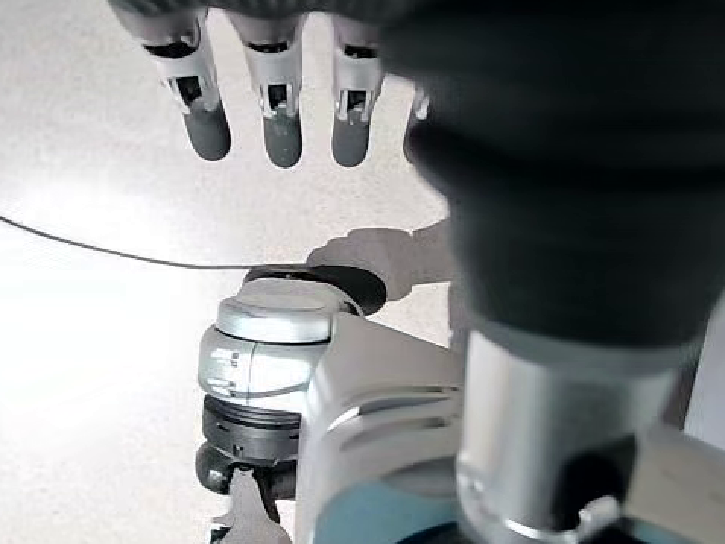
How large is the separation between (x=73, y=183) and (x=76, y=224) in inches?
2.07

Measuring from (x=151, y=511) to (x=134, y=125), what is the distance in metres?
0.523

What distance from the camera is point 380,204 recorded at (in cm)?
64.1

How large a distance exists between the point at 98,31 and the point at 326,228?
38.0 centimetres

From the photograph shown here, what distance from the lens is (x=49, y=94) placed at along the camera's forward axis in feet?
1.816

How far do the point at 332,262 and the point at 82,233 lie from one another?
33.1 cm

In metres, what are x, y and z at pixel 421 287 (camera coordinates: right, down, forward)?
(0.081, 0.022, 0.663)

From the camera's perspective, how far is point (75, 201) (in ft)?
1.857

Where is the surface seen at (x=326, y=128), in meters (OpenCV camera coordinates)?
(-0.050, -0.191, 0.619)

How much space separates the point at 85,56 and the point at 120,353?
0.383 metres

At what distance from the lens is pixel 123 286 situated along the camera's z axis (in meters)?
0.582

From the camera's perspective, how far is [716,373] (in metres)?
0.636

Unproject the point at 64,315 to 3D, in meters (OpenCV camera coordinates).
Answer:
(-0.395, 0.057, 0.573)

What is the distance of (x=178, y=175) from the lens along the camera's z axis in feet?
1.925

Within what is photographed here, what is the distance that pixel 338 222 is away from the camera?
0.632 meters

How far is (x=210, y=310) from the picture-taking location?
604 mm

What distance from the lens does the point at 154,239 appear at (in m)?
0.586

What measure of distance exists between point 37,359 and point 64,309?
7.8cm
